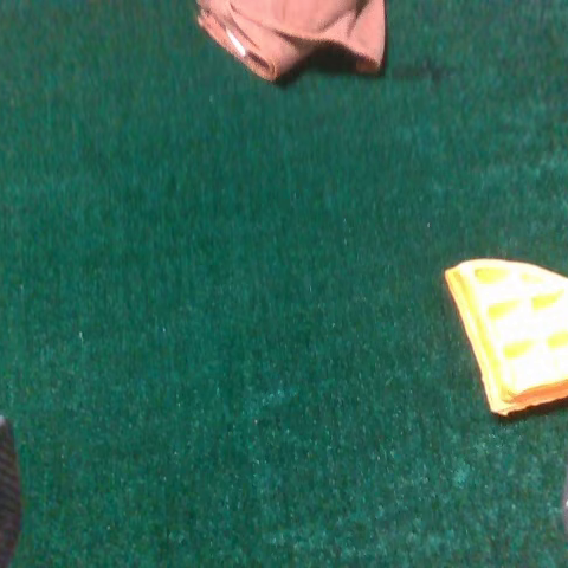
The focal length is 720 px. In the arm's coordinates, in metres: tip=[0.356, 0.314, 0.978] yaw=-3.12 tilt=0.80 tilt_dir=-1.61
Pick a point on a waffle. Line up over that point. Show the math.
Waffle: pixel (540, 333)
Going straight down, the gripper lands at: (243, 544)
Offset right in the picture ≈ 0.153 m
Offset up in the picture ≈ 0.101 m
Picture right, in the arm's axes = (cos(yaw), sin(yaw)) = (cos(-3.12), sin(-3.12)) = (-1.000, -0.022)
Picture up, in the arm's axes = (-sin(yaw), cos(yaw)) = (0.022, -1.000)
Move = offset right × picture right + offset up × picture up = 0.153 × (-1.000, -0.022) + 0.101 × (0.022, -1.000) = (-0.151, -0.104) m
Goal = tip + move = (0.356, 0.314) + (-0.151, -0.104) = (0.205, 0.210) m
Distance to move = √((-0.151)² + (-0.104)²) = 0.183 m
Lined up before the move (within 0.02 m)? 0.183 ≥ 0.02, so no
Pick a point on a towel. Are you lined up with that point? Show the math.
Towel: pixel (291, 27)
Going straight down, the gripper lands at: (243, 544)
Offset right in the picture ≈ 0.031 m
Offset up in the picture ≈ 0.314 m
Picture right, in the arm's axes = (cos(yaw), sin(yaw)) = (cos(-3.12), sin(-3.12)) = (-1.000, -0.022)
Picture up, in the arm's axes = (-sin(yaw), cos(yaw)) = (0.022, -1.000)
Move = offset right × picture right + offset up × picture up = 0.031 × (-1.000, -0.022) + 0.314 × (0.022, -1.000) = (-0.024, -0.315) m
Goal = tip + move = (0.356, 0.314) + (-0.024, -0.315) = (0.332, -0.001) m
Distance to move = √((-0.024)² + (-0.315)²) = 0.316 m
Lined up (within 0.02 m)? 0.316 ≥ 0.02, so no
